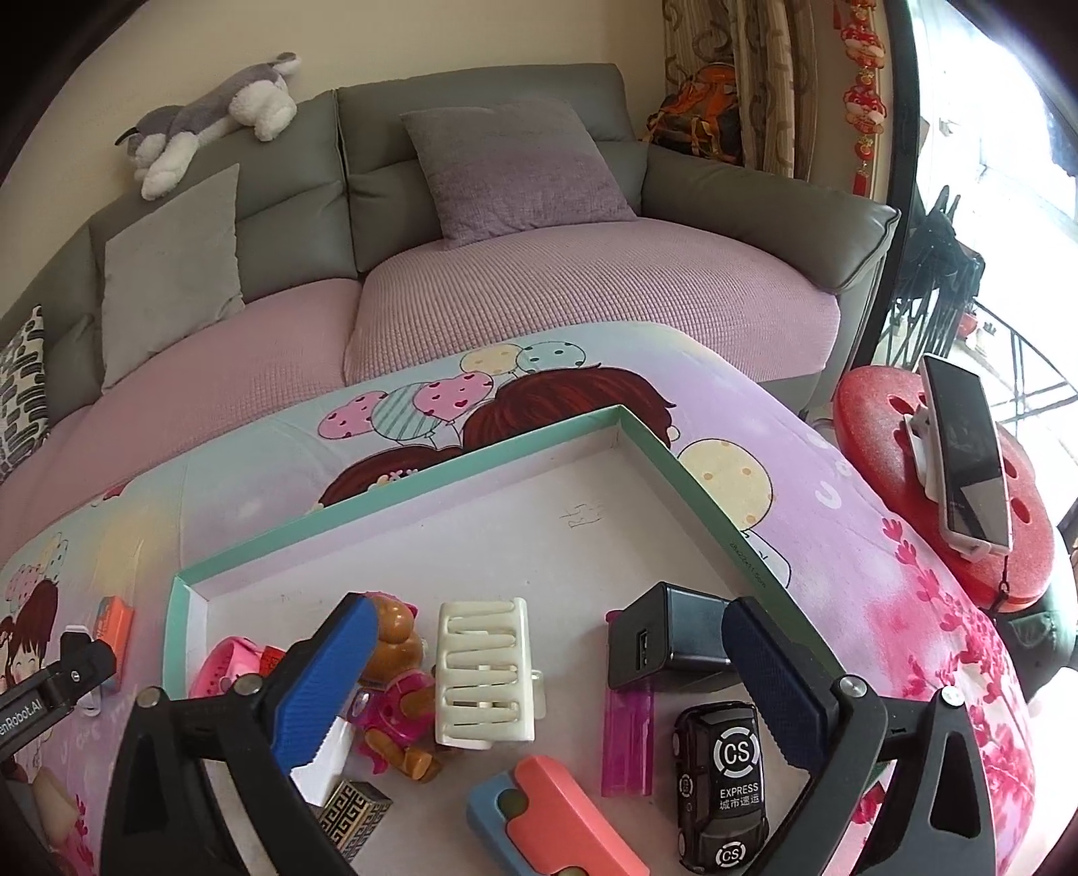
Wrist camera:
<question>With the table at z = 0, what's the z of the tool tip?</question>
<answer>5.3 cm</answer>
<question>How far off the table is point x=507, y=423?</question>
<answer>0.0 cm</answer>
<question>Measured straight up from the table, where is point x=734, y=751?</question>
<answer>2.2 cm</answer>
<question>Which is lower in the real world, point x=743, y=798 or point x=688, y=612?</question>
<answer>Point x=743, y=798</answer>
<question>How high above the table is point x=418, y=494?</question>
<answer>1.7 cm</answer>
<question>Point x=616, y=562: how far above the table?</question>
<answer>0.0 cm</answer>
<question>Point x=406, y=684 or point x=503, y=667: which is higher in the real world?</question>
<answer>Point x=503, y=667</answer>
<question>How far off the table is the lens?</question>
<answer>17.0 cm</answer>
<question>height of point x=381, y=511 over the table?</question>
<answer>1.6 cm</answer>
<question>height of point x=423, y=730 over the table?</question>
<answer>1.8 cm</answer>
